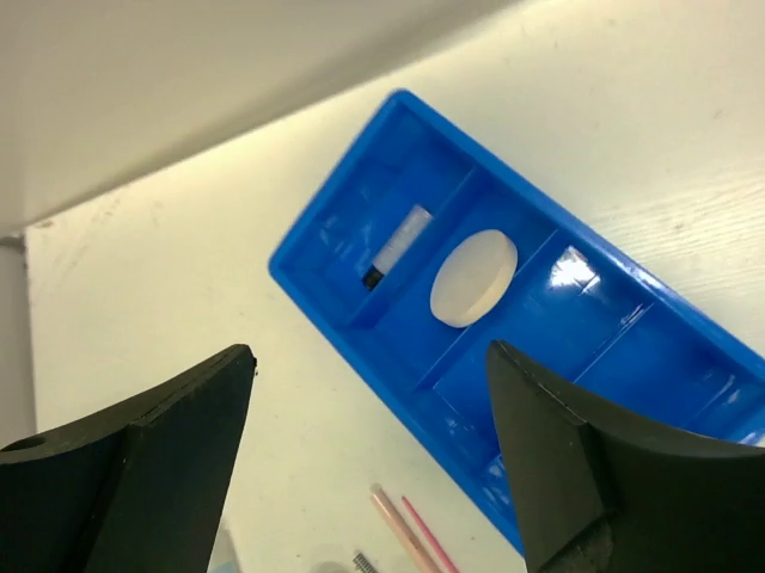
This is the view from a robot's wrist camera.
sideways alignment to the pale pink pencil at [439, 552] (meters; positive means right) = +0.055
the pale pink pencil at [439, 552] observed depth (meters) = 0.429
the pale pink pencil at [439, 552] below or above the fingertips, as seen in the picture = below
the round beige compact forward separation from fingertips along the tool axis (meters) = 0.164
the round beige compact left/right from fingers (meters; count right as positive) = +0.076
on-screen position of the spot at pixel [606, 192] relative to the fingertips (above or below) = above
